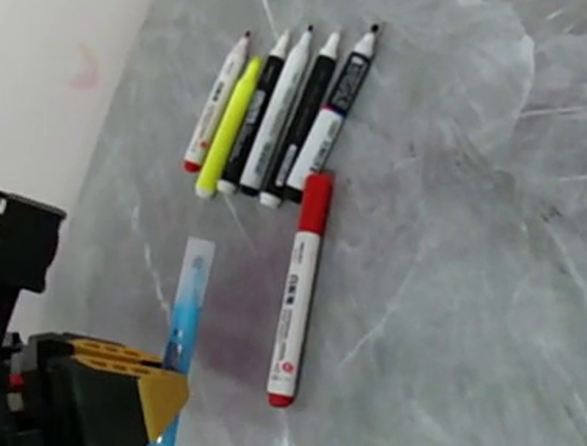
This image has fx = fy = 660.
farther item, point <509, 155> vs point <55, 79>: point <55, 79>
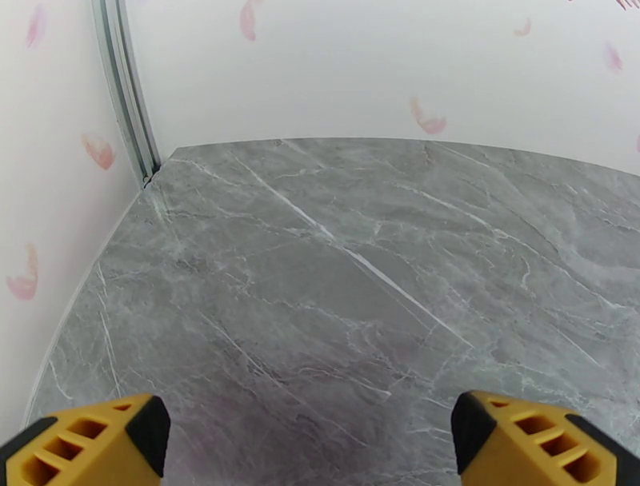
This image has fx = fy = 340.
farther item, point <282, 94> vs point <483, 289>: point <282, 94>
